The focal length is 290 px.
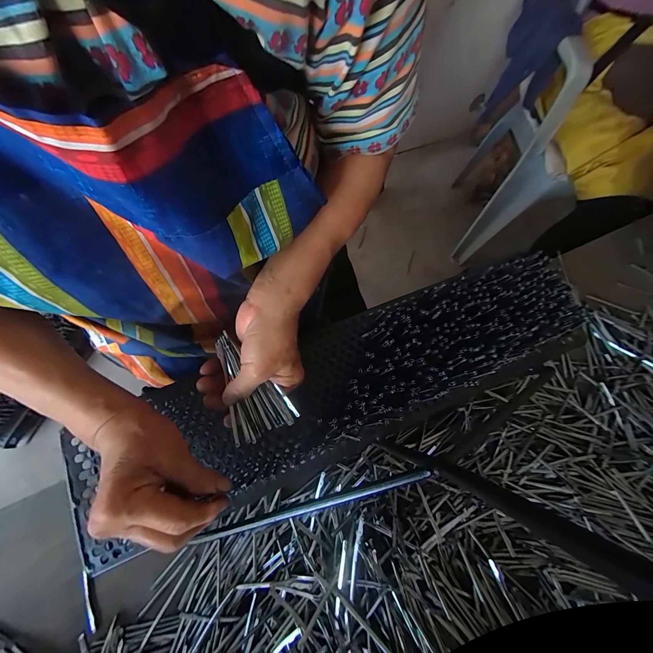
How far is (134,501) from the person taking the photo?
19.6 cm

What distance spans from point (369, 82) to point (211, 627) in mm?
535

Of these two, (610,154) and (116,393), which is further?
(610,154)

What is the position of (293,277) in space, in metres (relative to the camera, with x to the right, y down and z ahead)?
(-0.030, -0.045, 0.264)

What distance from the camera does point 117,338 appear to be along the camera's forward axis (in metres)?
0.345

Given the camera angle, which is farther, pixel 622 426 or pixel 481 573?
pixel 622 426

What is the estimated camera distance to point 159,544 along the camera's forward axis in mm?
212

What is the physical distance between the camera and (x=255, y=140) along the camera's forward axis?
18.4 cm

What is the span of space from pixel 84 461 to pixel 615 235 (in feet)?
3.028

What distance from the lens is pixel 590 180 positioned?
2.197ft

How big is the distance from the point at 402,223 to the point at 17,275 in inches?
45.59

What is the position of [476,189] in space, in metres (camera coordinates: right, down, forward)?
(0.685, -0.623, 1.316)

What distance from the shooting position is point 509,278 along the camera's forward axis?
35.2 centimetres

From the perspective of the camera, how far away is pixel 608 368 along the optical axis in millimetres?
432

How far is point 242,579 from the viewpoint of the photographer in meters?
0.326

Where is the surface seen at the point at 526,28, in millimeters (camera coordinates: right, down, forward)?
(483, -720, 698)

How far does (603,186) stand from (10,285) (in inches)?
38.48

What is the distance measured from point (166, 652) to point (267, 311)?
38.3 centimetres

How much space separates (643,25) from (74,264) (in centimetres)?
114.5

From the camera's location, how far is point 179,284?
0.261m

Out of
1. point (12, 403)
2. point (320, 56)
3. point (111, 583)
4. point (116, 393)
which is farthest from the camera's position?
point (12, 403)

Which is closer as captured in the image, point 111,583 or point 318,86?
point 318,86

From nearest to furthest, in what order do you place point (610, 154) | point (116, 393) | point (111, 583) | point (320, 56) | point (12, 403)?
point (320, 56) → point (116, 393) → point (111, 583) → point (610, 154) → point (12, 403)
